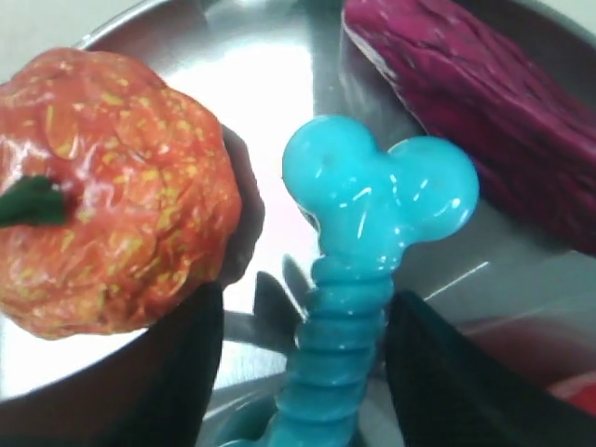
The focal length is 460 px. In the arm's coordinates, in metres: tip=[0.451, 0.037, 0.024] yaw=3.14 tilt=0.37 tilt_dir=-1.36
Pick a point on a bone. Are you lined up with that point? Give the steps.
Bone: pixel (350, 316)
Spot straight below the gripper: (304, 325)
Offset right in the image: about 0.013 m
Offset up in the image: about 0.004 m
Image right, in the arm's axes = (cos(yaw), sin(yaw)) = (cos(3.14), sin(3.14)) = (-1.000, 0.002)
Image up, in the arm's axes = (-sin(yaw), cos(yaw)) = (-0.002, -1.000)
Move = offset right * image right + offset up * image up = 0.013 * (-1.000, 0.002) + 0.004 * (-0.002, -1.000) = (-0.013, -0.004) m
New position = tip + move = (0.451, 0.037) + (-0.013, -0.004) = (0.438, 0.033) m
Distance to move = sqrt((-0.013)^2 + (-0.004)^2) = 0.014 m
Lined up (within 0.02 m)? 0.014 < 0.02, so yes
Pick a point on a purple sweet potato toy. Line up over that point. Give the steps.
Purple sweet potato toy: pixel (484, 121)
Spot straight below the gripper: (304, 325)
Offset right in the image: about 0.049 m
Offset up in the image: about 0.058 m
Image right, in the arm's axes = (cos(yaw), sin(yaw)) = (cos(3.14), sin(3.14)) = (-1.000, 0.002)
Image up, in the arm's axes = (-sin(yaw), cos(yaw)) = (-0.002, -1.000)
Move = offset right * image right + offset up * image up = 0.049 * (-1.000, 0.002) + 0.058 * (-0.002, -1.000) = (-0.049, -0.058) m
New position = tip + move = (0.451, 0.037) + (-0.049, -0.058) = (0.402, -0.021) m
Distance to move = sqrt((-0.049)^2 + (-0.058)^2) = 0.076 m
Already lined up (within 0.02 m)? 0.076 >= 0.02, so no
